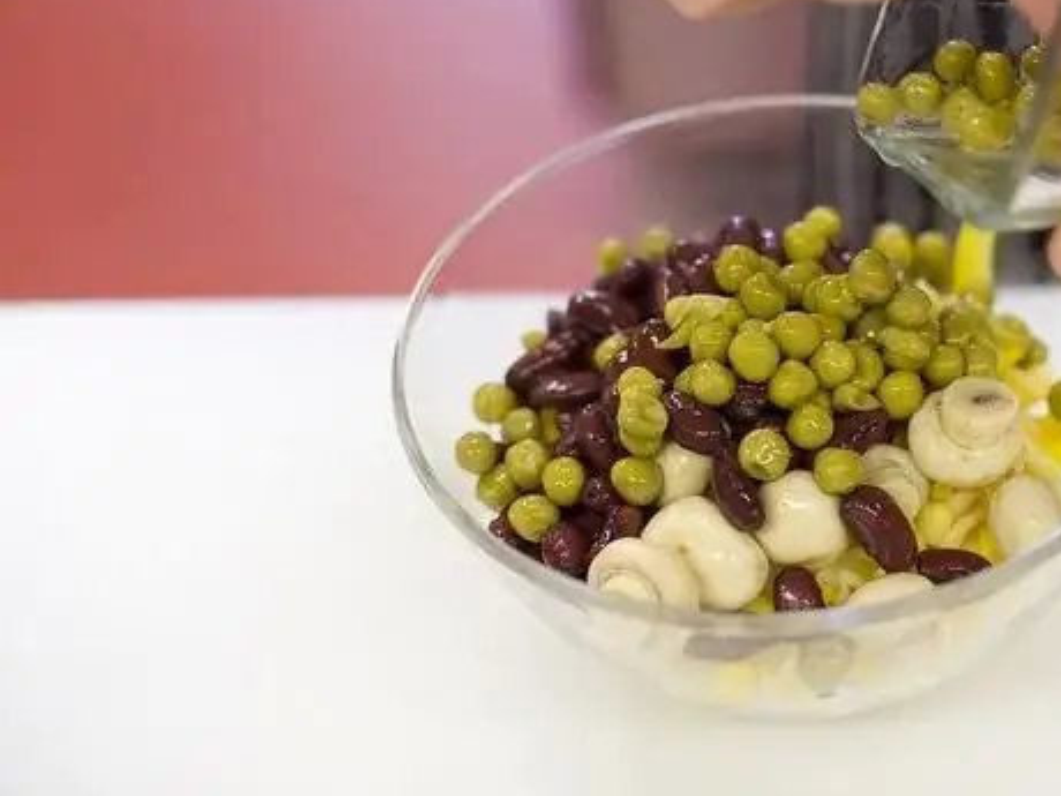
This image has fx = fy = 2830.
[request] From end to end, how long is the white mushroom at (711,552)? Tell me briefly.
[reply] Roughly 2.4 centimeters.
